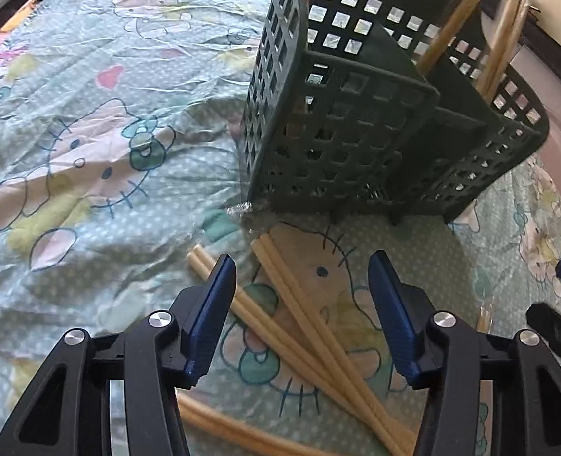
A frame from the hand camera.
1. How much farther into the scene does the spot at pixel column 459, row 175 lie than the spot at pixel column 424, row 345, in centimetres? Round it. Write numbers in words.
Ten centimetres
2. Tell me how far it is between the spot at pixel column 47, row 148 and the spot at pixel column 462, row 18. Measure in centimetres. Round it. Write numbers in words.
Twenty-seven centimetres
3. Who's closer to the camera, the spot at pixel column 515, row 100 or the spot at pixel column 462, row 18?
The spot at pixel column 462, row 18
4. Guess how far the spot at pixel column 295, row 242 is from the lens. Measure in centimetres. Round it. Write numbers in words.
Seventeen centimetres
